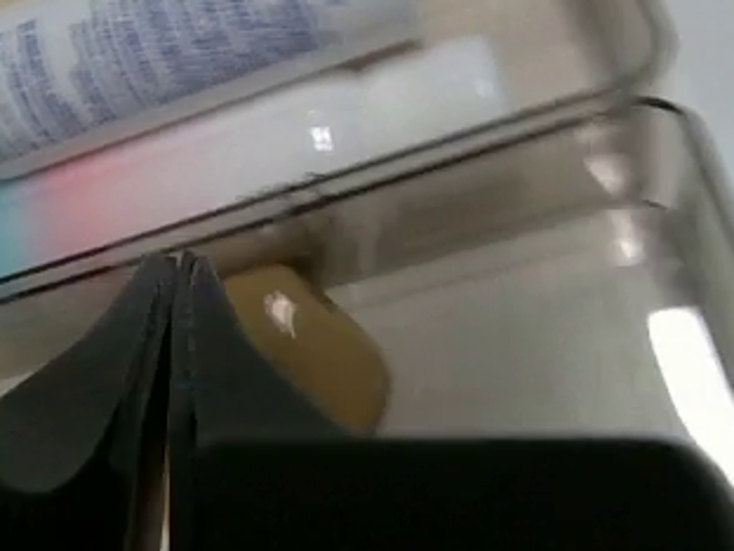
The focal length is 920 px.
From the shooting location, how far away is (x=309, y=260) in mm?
239

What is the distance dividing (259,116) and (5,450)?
0.16m

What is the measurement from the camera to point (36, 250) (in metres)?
0.23

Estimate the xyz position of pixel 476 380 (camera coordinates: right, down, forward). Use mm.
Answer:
(26, 26, 241)

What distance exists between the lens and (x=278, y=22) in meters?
0.20

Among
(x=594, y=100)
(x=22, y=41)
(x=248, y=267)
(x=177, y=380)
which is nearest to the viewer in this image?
(x=177, y=380)

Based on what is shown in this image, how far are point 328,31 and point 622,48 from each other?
3.42 inches

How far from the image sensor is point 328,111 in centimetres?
22.1

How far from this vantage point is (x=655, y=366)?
23.1 cm

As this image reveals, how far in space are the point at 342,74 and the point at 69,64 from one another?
0.217 feet

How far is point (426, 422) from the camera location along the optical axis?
0.24 meters

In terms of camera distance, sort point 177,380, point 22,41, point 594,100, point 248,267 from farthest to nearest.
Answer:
1. point 248,267
2. point 22,41
3. point 594,100
4. point 177,380

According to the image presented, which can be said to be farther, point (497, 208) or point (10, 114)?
point (497, 208)

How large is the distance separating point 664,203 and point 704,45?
4.4 centimetres

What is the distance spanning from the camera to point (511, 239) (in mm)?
246

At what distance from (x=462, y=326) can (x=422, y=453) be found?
0.21 m

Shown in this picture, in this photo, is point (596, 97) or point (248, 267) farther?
point (248, 267)

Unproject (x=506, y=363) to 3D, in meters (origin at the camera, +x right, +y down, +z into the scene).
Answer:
(0.034, 0.021, 0.240)

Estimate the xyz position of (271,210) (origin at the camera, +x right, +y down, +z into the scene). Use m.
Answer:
(-0.022, -0.015, 0.209)

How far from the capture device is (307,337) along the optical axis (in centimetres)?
22.5

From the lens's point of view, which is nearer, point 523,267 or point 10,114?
point 10,114

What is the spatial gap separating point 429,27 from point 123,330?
0.603 ft

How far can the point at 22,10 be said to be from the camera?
0.696 feet
